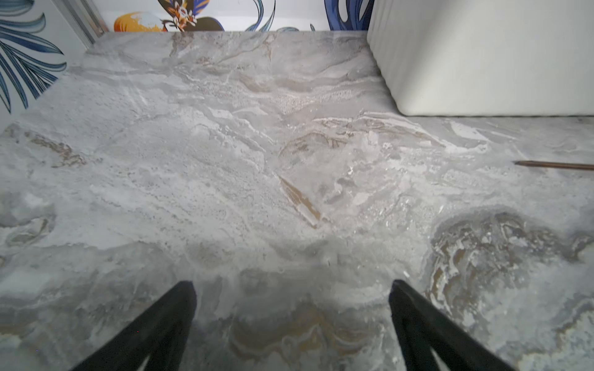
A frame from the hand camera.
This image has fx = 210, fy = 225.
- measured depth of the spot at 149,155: 186 millimeters.
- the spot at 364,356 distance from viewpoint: 111 millimeters.
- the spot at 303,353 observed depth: 112 millimeters.
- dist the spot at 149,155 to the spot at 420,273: 231 millimeters.
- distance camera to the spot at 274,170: 179 millimeters.
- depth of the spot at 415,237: 148 millimeters.
